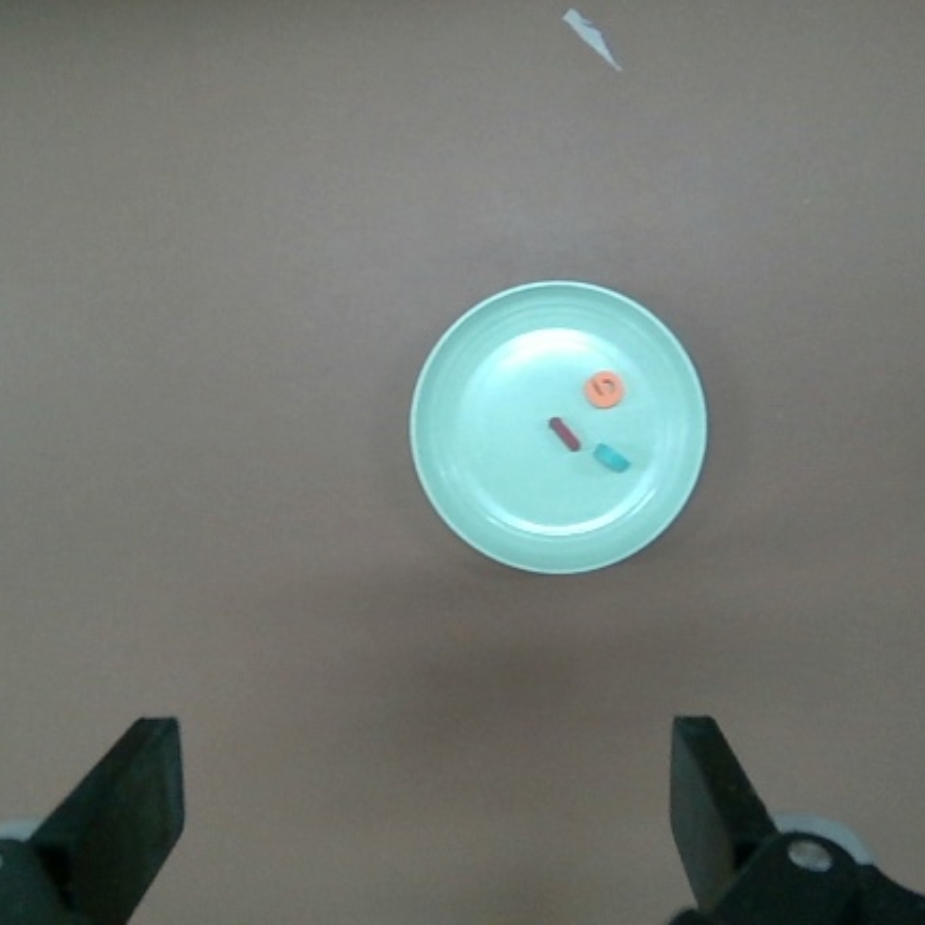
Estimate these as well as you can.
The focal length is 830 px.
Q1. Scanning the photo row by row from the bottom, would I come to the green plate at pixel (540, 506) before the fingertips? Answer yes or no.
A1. No.

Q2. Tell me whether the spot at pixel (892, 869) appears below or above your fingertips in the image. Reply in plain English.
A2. The spot at pixel (892, 869) appears below the fingertips in the image.

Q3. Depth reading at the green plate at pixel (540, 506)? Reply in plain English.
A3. From the viewpoint of this photo, the green plate is 0.58 m away.

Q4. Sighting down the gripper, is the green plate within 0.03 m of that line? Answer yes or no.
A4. No

